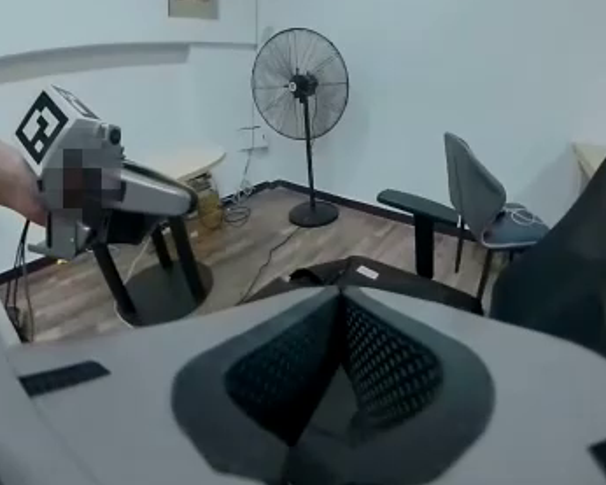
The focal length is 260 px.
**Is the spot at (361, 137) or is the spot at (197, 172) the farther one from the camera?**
the spot at (361, 137)

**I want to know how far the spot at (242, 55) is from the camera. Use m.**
roughly 2.03 m

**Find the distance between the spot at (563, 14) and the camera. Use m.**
roughly 0.59 m

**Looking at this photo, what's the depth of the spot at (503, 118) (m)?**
roughly 1.11 m

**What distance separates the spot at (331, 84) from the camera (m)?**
roughly 1.51 m

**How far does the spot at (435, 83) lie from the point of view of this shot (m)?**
roughly 1.27 m

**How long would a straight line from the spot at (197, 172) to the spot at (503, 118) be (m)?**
roughly 1.60 m

